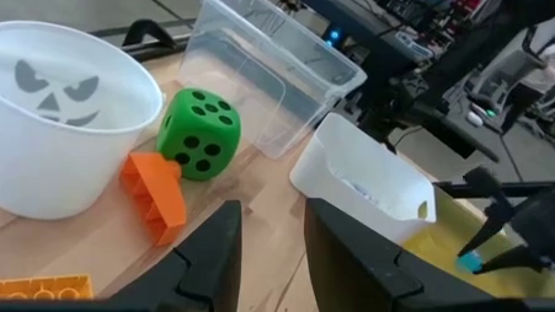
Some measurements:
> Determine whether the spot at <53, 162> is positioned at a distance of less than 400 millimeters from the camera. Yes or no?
Yes.
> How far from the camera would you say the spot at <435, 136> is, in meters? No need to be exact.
Measured from the camera, the spot at <435, 136> is 1.18 meters away.
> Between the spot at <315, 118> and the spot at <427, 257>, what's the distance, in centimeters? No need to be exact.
The 3D distance between the spot at <315, 118> and the spot at <427, 257> comes to 23 centimeters.
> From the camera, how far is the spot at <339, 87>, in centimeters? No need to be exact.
The distance from the camera to the spot at <339, 87> is 52 centimeters.
